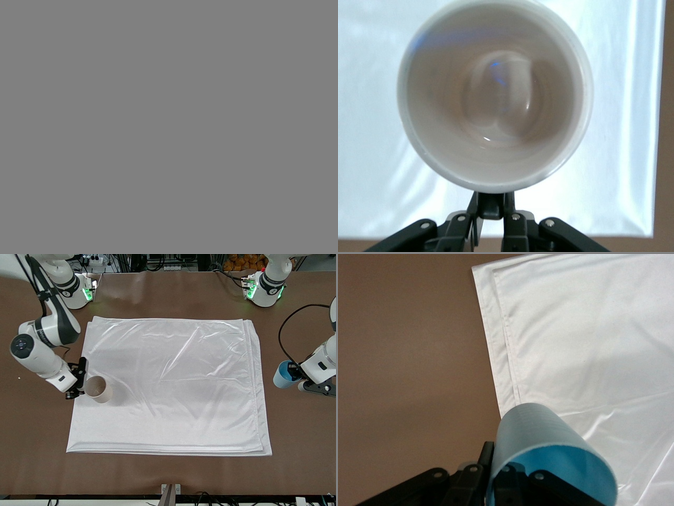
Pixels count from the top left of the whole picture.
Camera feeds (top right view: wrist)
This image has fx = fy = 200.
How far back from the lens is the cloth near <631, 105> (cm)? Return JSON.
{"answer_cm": 30.1}
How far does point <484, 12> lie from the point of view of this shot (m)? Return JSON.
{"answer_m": 0.108}
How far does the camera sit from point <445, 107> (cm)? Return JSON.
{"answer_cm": 15.6}
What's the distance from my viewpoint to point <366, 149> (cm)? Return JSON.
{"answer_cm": 28.0}
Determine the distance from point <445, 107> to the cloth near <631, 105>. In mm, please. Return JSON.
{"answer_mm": 275}
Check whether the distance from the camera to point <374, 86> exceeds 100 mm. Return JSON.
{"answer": true}
